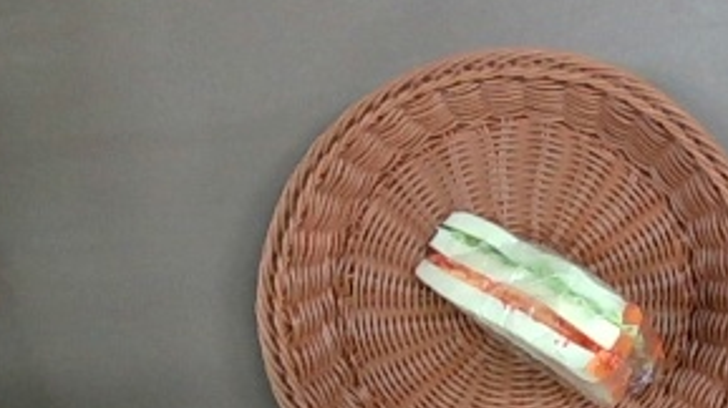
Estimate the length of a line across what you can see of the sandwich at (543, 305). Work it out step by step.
Actual span: about 5.1 cm
Edges: (516, 346), (571, 265)
Span in pixels = sqrt((571 - 516)^2 + (346 - 265)^2) = 98 px
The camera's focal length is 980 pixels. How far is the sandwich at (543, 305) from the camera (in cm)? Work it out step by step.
Distance = focal length * actual span / span in pixels = 980 * 5.1 / 98 = 51.0 cm
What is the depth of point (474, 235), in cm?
55.9
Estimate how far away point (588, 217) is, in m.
0.590
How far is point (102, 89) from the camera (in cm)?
58.7
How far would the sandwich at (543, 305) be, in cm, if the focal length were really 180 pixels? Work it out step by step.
Distance = focal length * actual span / span in pixels = 180 * 5.1 / 98 = 9.4 cm
